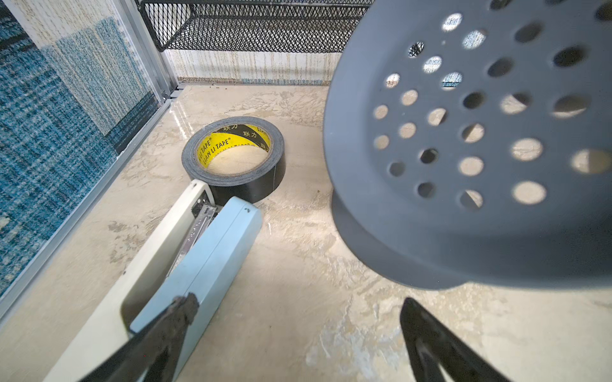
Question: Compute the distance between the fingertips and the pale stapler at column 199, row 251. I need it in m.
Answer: 0.088 metres.

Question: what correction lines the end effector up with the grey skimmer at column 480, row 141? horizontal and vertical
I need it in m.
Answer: 0.061 metres right; 0.068 metres up.

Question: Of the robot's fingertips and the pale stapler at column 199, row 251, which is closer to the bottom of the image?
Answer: The robot's fingertips.

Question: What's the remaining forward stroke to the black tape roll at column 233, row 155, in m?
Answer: 0.190 metres.

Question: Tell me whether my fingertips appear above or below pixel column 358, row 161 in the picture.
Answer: Below.

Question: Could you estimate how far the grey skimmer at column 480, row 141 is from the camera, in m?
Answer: 0.070 metres.

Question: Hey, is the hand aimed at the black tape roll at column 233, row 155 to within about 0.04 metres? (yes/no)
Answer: No.

